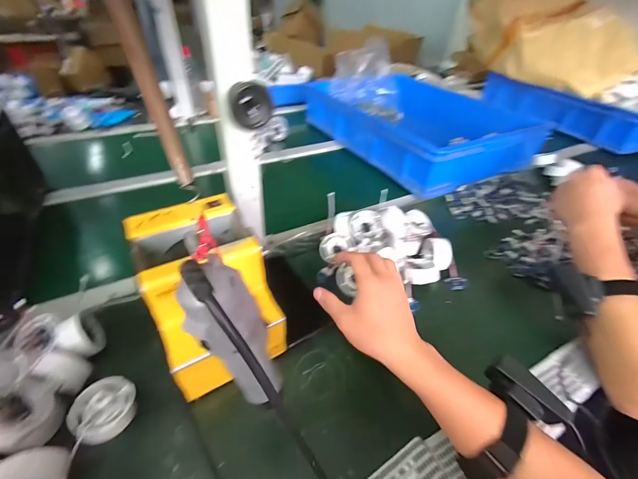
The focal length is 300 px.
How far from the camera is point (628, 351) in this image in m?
0.349

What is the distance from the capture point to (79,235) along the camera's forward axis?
2.318 feet

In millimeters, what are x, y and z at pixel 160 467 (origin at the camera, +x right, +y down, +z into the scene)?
(-157, 225, 300)

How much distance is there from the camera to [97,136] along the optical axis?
0.805 meters

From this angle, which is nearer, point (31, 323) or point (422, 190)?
point (31, 323)

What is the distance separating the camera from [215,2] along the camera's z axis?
12.10 inches

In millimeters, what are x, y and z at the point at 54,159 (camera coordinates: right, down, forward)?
(-611, -184, 700)

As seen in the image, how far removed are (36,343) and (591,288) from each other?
2.269ft

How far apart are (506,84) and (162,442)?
1467 millimetres

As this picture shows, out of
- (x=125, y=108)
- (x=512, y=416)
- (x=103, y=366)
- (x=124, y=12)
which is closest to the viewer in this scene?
(x=124, y=12)

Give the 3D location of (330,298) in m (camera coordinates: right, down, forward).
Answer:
(0.014, 0.070, 0.357)

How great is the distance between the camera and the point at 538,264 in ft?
1.756

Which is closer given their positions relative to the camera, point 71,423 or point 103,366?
point 71,423

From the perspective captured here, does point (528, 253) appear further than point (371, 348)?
Yes

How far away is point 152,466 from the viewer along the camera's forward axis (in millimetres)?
300

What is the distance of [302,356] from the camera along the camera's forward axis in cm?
40.2

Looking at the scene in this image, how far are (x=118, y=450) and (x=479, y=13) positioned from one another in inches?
62.19

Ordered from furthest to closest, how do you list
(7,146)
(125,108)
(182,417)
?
(125,108) → (7,146) → (182,417)

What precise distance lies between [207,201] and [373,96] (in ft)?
2.602

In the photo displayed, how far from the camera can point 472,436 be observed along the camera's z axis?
0.275 metres

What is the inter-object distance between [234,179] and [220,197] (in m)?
0.042

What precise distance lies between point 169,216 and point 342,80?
82.6cm

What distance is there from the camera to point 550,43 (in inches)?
39.48
